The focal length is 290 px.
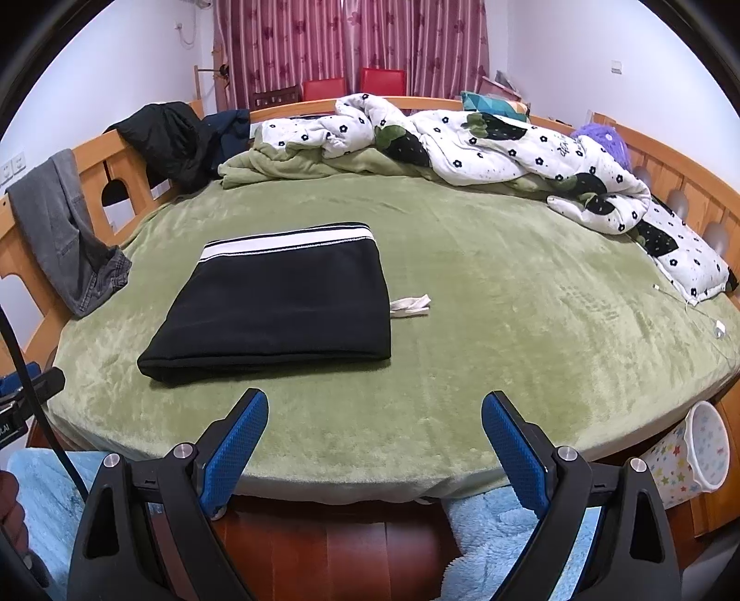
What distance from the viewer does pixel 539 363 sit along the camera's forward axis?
0.323m

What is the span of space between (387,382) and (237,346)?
0.179 m

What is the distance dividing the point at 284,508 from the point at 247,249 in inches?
21.08

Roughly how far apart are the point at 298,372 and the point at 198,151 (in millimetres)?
1013

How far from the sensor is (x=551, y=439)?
0.834 ft

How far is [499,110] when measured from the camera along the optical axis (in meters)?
0.859

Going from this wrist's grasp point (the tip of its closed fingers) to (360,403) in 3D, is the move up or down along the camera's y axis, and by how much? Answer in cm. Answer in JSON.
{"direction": "down", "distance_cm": 6.0}

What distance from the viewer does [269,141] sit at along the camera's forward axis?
0.827 metres

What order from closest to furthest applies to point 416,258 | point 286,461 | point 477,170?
point 286,461
point 416,258
point 477,170

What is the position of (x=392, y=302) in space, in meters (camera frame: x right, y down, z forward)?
(0.024, -0.017, 0.384)

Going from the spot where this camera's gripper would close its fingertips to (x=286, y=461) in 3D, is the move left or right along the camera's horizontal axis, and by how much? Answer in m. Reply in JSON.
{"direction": "left", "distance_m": 0.091}

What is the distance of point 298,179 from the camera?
2.793ft

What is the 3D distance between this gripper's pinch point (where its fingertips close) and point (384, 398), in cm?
18.5

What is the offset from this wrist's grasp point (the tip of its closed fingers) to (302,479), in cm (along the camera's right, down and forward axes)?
(-7.4, 13.0, 11.9)

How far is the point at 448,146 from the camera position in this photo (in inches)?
29.47

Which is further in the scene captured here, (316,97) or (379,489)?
(316,97)

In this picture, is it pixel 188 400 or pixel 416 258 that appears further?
pixel 416 258

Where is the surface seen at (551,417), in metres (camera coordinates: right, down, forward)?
(0.206, 0.120, 0.271)

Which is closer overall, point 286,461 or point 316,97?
point 286,461

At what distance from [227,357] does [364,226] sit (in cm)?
29.7

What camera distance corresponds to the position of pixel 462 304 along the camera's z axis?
40.9 cm

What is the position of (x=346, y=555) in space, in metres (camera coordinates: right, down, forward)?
(-0.058, 0.488, 0.423)

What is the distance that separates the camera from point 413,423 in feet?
0.933

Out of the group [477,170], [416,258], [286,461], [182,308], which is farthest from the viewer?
[477,170]

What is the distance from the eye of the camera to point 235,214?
27.08 inches

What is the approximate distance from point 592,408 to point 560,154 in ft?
2.513

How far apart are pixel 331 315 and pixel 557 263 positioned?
18.30 inches
